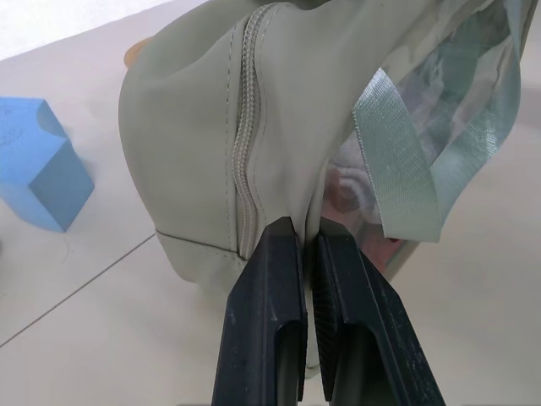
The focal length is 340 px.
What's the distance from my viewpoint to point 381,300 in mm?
65 mm
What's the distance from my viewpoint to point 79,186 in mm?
250 mm
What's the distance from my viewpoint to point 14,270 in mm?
218 mm
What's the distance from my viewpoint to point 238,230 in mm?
121 mm
